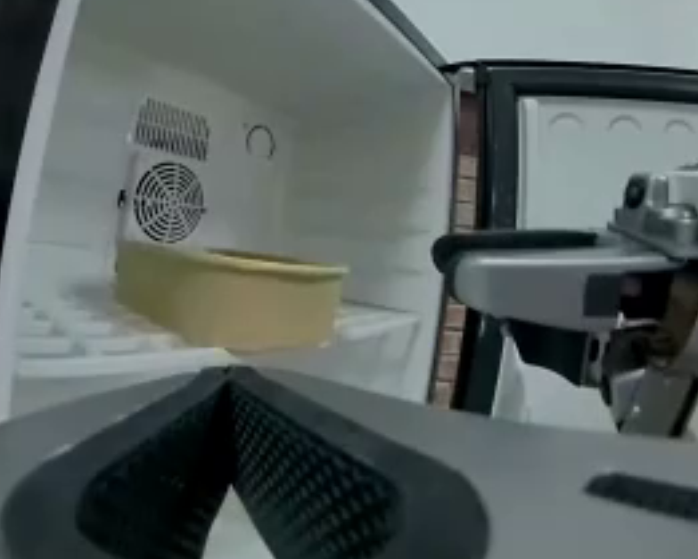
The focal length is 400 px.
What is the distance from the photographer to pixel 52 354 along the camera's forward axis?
5.45 inches

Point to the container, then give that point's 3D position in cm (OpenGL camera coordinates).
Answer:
[228, 292], at (-5.9, -0.8, -19.9)

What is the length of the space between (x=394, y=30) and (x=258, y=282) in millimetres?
225

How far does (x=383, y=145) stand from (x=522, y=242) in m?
0.266

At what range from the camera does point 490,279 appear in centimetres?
19.0

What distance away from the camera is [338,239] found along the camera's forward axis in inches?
18.53

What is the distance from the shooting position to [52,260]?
0.913 feet

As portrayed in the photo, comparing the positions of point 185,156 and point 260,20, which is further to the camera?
point 185,156

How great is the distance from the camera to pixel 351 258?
1.516 ft

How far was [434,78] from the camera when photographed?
367 millimetres

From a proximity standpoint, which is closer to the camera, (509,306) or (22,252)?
(22,252)

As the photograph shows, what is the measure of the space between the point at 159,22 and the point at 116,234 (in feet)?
0.637

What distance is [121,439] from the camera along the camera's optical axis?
7.7 cm

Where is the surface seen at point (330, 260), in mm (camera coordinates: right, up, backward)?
(-21, 21, -475)

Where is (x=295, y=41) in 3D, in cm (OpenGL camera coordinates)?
(-3.5, 19.2, -29.0)

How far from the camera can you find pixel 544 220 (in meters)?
0.384

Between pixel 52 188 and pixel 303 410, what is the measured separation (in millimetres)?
295

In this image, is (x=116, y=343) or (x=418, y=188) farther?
(x=418, y=188)
